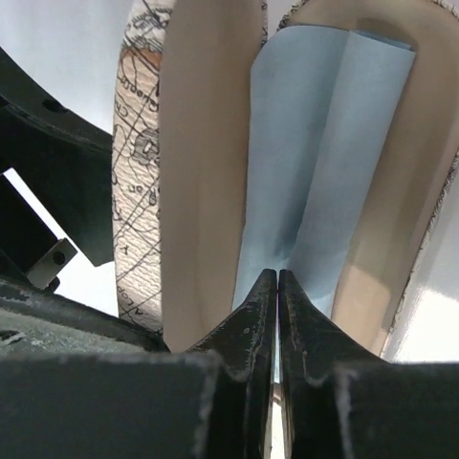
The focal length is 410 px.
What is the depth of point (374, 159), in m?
0.12
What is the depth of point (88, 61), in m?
0.22
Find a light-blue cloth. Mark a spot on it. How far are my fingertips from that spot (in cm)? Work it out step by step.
Where the fingertips would meet: at (276, 277), depth ~ 14.9 cm
Light-blue cloth: at (330, 72), depth ~ 11.6 cm
Forward = object depth - fingertip depth = 11.6 - 14.9 = -3.3 cm
Right of the fingertips ~ 1.6 cm
Down from the fingertips ~ -6.2 cm
Distance = sqrt(forward**2 + right**2 + down**2) = sqrt((-3.3)**2 + 1.6**2 + (-6.2)**2) = 7.2 cm
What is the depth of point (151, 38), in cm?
6.7
